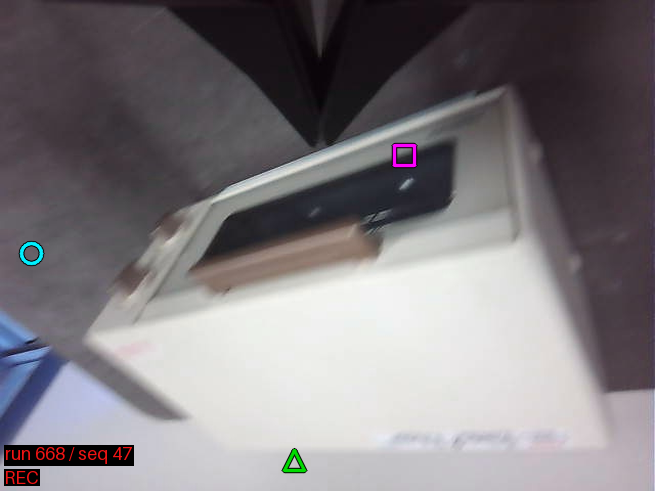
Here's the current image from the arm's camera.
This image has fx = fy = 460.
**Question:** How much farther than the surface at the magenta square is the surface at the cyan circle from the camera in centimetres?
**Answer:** 35.4

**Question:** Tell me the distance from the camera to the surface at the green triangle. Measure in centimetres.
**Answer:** 75.5

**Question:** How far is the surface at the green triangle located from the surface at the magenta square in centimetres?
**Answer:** 59.1

